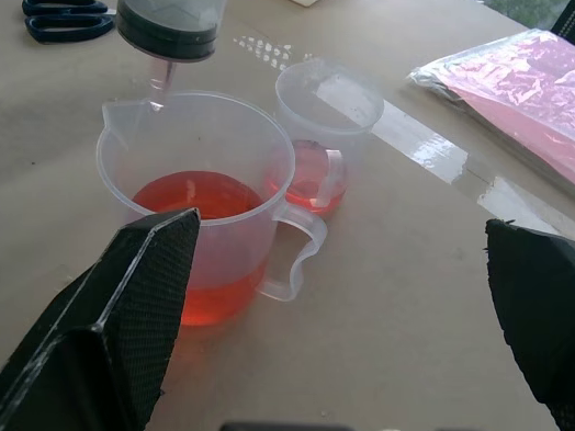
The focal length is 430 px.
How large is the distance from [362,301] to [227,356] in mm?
90

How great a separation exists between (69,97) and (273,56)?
0.646 feet

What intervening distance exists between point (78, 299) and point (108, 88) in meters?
0.35

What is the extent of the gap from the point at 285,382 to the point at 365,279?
8.7 cm

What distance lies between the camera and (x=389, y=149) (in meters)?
0.38

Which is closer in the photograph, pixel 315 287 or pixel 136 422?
pixel 136 422

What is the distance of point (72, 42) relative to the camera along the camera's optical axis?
397mm

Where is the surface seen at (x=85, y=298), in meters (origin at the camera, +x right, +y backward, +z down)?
(-0.030, -0.064, 0.012)

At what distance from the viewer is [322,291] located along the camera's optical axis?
0.27m

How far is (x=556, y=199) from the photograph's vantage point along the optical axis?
357 mm

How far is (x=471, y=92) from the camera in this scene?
1.383ft

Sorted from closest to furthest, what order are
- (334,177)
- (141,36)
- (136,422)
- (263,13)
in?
(136,422) < (141,36) < (334,177) < (263,13)

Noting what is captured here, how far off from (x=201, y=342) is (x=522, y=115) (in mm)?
355

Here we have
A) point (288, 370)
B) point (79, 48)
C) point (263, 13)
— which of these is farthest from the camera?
point (263, 13)

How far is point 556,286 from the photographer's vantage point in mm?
73

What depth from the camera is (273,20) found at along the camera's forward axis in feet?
1.60

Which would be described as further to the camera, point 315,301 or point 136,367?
point 315,301

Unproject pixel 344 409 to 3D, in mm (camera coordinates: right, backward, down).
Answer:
(30, -228, 102)

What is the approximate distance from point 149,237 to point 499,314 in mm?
73

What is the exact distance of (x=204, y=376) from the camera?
0.754 feet

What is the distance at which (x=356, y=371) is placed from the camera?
242 millimetres

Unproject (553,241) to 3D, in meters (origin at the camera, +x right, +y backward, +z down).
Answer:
(0.047, -0.075, 0.005)
